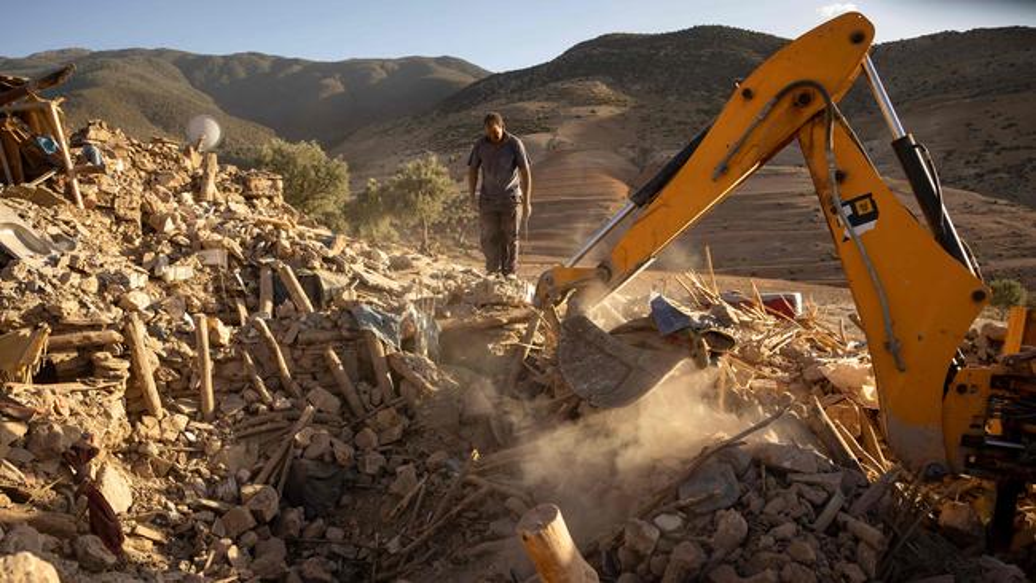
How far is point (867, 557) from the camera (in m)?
3.842
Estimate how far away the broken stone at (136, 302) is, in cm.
585.9
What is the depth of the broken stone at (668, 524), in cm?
405.5
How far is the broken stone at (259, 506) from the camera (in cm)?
504.7
